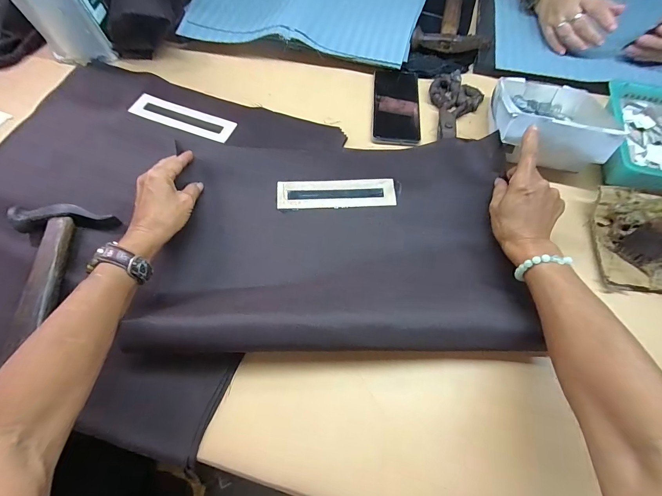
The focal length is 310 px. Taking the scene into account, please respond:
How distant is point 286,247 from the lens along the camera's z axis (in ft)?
1.286

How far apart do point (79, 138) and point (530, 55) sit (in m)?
0.729

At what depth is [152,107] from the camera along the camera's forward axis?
1.511 feet

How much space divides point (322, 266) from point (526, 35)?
55.5cm

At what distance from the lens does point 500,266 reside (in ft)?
1.146

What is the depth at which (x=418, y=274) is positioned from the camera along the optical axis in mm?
364

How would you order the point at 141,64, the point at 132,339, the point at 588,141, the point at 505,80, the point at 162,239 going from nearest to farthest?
the point at 132,339, the point at 162,239, the point at 588,141, the point at 505,80, the point at 141,64

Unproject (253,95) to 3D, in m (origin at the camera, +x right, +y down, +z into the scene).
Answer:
(-0.126, -0.250, 0.504)

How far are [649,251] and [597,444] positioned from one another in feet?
0.851

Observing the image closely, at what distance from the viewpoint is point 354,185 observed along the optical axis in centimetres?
42.2

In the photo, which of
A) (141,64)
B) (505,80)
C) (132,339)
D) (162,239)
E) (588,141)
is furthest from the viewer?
(141,64)

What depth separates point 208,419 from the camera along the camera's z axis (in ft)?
0.988

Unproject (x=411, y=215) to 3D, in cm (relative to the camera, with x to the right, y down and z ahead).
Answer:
(10.4, -4.2, 39.9)

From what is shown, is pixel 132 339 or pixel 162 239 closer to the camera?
pixel 132 339

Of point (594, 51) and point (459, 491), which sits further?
point (594, 51)

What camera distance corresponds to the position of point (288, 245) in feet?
1.289

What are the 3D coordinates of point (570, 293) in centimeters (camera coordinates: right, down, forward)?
(22.3, 4.3, 28.7)

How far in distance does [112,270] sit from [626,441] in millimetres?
431

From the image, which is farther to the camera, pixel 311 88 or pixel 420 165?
pixel 311 88

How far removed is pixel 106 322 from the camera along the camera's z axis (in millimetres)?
276

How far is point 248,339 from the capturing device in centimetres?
29.6

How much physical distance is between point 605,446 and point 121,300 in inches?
16.27

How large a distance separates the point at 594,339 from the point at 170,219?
0.409 m
